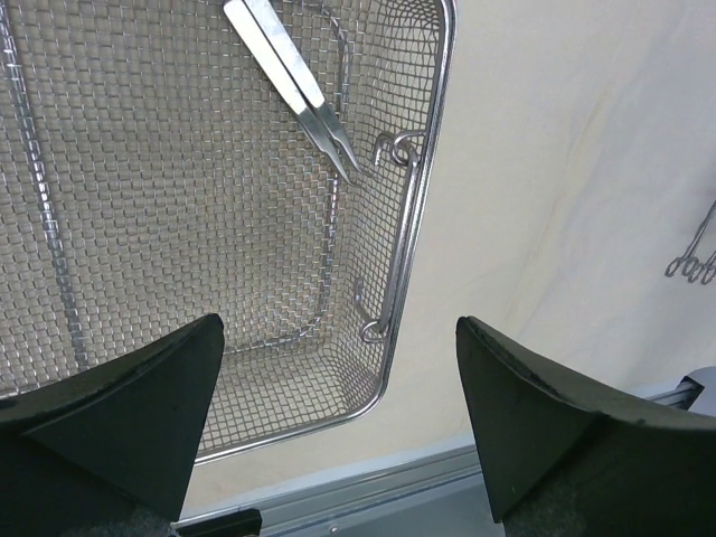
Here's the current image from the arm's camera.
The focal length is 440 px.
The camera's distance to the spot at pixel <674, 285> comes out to 0.55 meters.
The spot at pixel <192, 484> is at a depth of 0.35 meters.
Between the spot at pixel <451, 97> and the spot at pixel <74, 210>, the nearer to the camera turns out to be the spot at pixel <74, 210>.
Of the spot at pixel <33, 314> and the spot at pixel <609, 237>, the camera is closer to the spot at pixel <33, 314>.
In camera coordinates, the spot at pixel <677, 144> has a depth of 0.41 meters.
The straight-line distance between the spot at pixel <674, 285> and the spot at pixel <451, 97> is 0.45 meters.
